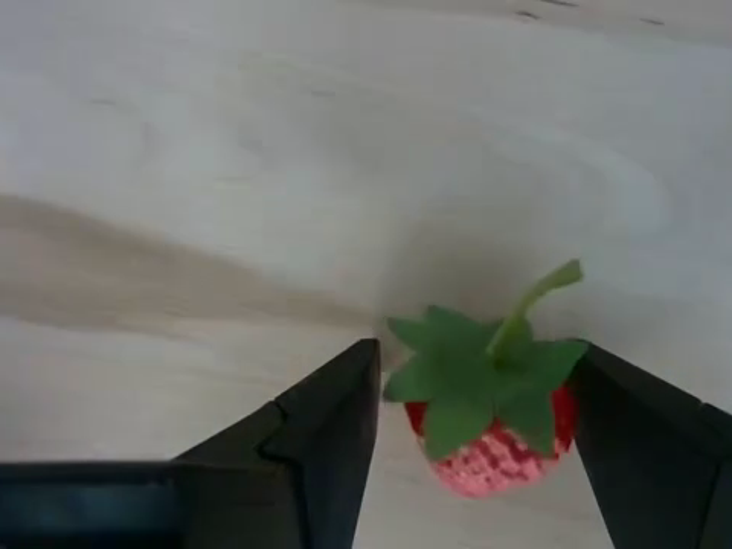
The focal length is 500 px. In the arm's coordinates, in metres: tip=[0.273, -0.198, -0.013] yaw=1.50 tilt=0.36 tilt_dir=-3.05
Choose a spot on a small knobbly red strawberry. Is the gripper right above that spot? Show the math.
Small knobbly red strawberry: pixel (496, 435)
Where the gripper would land: (482, 365)
Offset right in the image ≈ 0.003 m
Offset up in the image ≈ -0.012 m
Image right, in the arm's axes = (cos(yaw), sin(yaw)) = (cos(1.50), sin(1.50)) = (0.071, 0.997)
Image up, in the arm's axes = (-sin(yaw), cos(yaw)) = (-0.997, 0.071)
Move = offset right × image right + offset up × image up = 0.003 × (0.071, 0.997) + (-0.012) × (-0.997, 0.071) = (0.012, 0.002) m
Goal = tip + move = (0.273, -0.198) + (0.012, 0.002) = (0.285, -0.196) m
Length of the move = √(0.012² + 0.002²) = 0.012 m
Lined up (within 0.02 m)? 0.012 < 0.02, so yes
